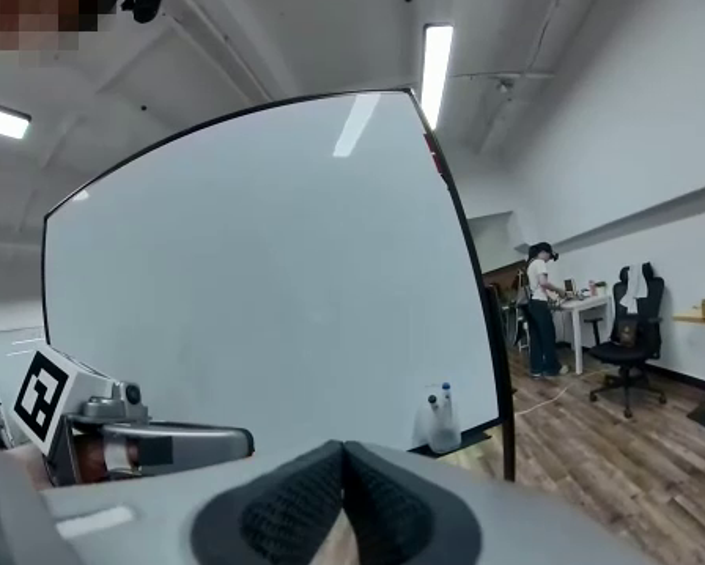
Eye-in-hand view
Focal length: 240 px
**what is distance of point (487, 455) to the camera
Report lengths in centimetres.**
128.4 centimetres.

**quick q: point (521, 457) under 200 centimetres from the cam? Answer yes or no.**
Yes.

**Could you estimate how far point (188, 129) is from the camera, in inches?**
20.3 inches.

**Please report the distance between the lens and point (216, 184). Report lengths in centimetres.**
49.9 centimetres.

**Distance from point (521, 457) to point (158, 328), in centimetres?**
203.5 centimetres.

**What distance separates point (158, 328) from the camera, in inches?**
17.2 inches.

